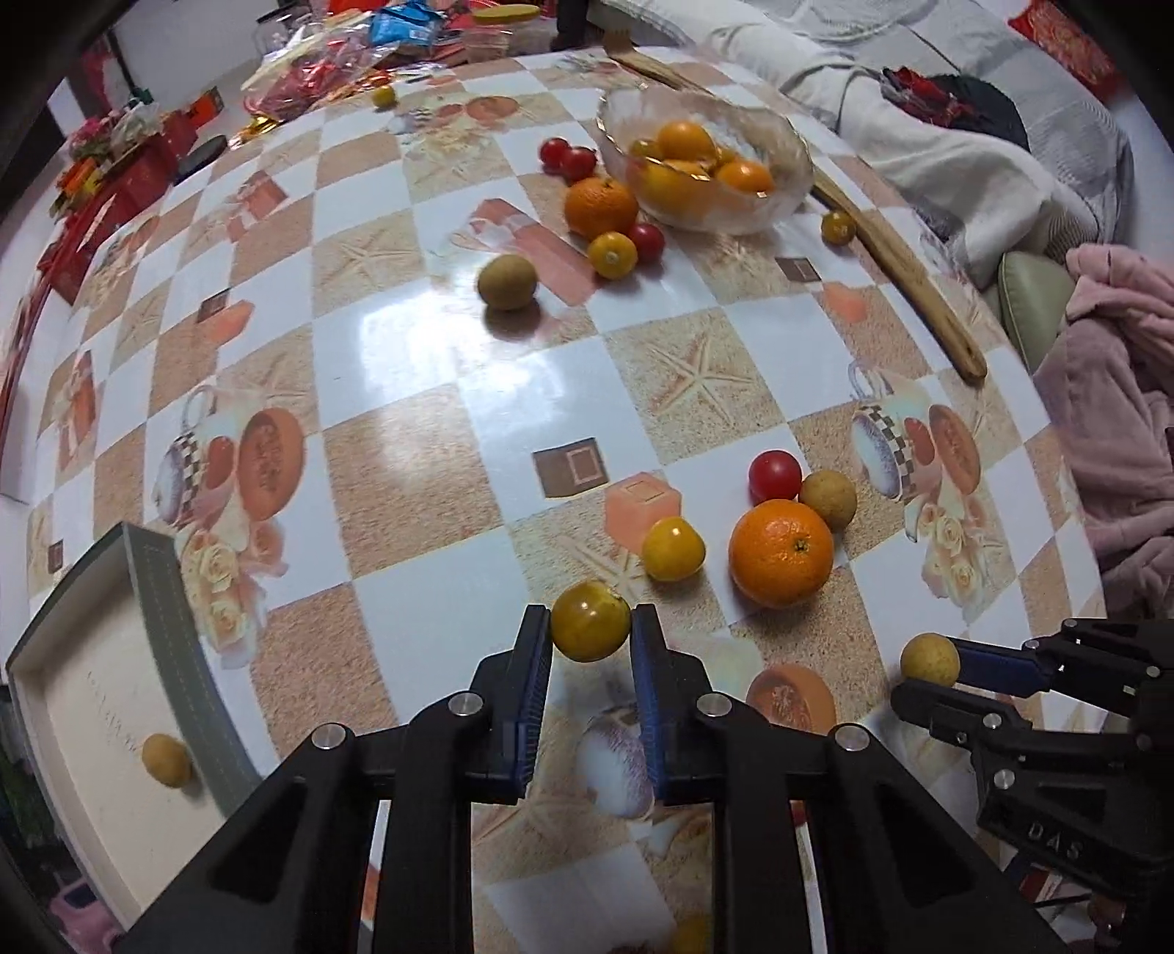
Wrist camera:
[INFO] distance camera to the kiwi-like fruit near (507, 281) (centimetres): 17.1
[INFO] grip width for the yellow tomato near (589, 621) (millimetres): 20
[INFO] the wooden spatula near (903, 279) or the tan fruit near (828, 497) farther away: wooden spatula
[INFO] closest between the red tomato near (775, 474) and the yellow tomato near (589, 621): yellow tomato
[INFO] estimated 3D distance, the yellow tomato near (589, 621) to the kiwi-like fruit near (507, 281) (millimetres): 140
